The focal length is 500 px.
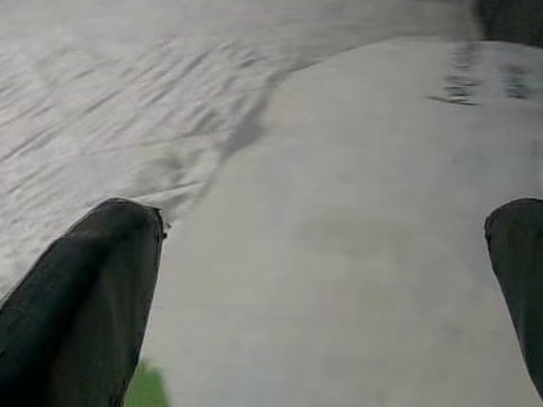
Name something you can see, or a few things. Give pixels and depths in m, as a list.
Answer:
- pillow (392, 242): 0.228 m

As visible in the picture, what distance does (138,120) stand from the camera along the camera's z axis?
0.682 meters

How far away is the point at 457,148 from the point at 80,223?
242 mm

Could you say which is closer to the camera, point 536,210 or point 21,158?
point 536,210

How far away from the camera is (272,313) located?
21.7 centimetres

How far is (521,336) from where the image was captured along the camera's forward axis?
0.303 ft

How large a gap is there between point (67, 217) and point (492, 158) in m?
0.406

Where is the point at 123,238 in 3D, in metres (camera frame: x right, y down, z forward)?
(-0.024, 0.006, 0.083)

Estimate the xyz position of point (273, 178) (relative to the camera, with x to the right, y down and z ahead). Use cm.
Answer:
(0.1, -1.4, 29.3)

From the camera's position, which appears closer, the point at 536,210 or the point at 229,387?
the point at 536,210

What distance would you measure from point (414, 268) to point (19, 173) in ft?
1.631

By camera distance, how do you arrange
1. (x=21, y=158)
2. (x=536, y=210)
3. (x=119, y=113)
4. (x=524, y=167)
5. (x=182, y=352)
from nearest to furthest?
(x=536, y=210)
(x=182, y=352)
(x=524, y=167)
(x=21, y=158)
(x=119, y=113)

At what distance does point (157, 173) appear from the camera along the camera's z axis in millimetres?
583

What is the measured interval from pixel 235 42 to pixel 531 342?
0.918 metres

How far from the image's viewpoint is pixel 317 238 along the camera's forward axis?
0.244 m

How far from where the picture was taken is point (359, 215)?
24.8 cm

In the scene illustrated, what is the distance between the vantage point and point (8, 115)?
2.239 feet

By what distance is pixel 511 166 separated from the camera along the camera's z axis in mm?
268
